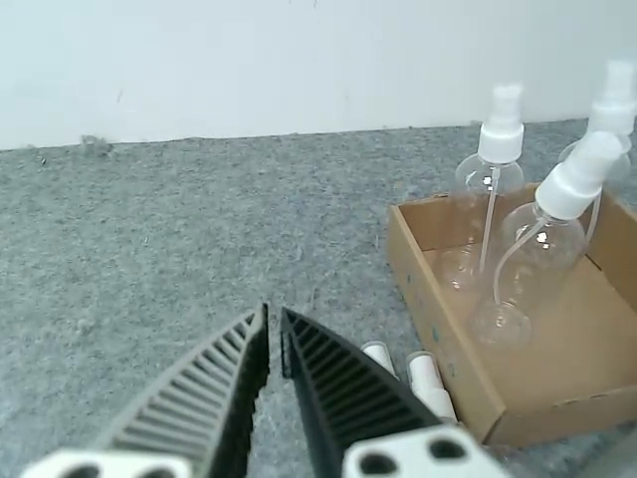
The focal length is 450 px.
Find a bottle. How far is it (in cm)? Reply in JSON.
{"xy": [540, 244], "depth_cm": 23.0}
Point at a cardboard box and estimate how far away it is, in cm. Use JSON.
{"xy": [560, 387], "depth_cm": 27.0}
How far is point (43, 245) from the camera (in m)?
0.37
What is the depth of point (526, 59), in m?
0.47
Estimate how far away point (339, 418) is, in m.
0.09
